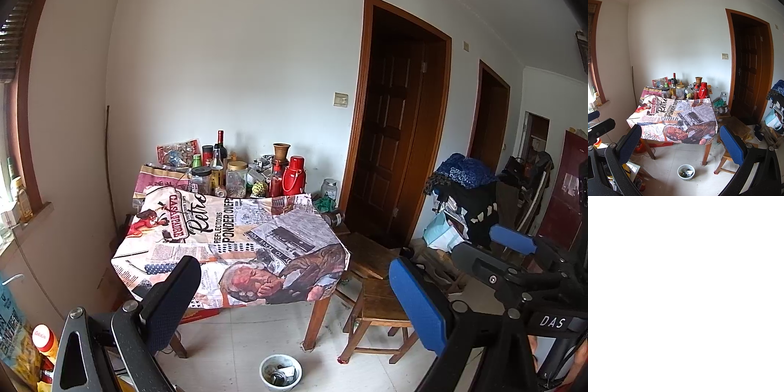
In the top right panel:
Query: For the log: distance between the white bowl near <686, 172> and the spot at pixel <659, 26>?
Result: Looks like 74.8 in.
Query: The table near <676, 120> nearer to the lens than the spot at pixel <659, 26>?
Result: yes
Query: For the spot at pixel <650, 49> and the white bowl near <686, 172>, whose distance to the camera is larger?
Result: The spot at pixel <650, 49> sits farther back.
Query: Compare the spot at pixel <649, 93> with the spot at pixel <724, 82>: which one is closer to the camera?
Result: the spot at pixel <649, 93>
Query: Could you work out the distance between the spot at pixel <646, 79> and the spot at pixel <709, 148>?
Result: Somewhere around 50.7 in.
Query: Check whether the spot at pixel <646, 79> lies at a greater depth than the spot at pixel <709, 148>.
Result: yes
Query: Depth reading at the spot at pixel <725, 91>?
Result: That's 51.6 in.
